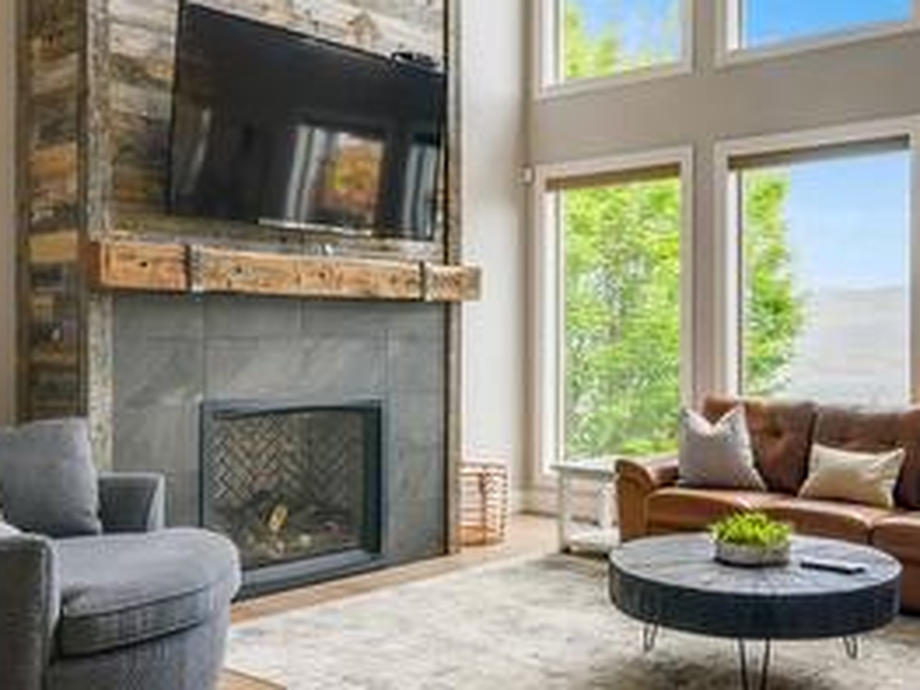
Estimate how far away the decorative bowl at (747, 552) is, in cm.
391.2
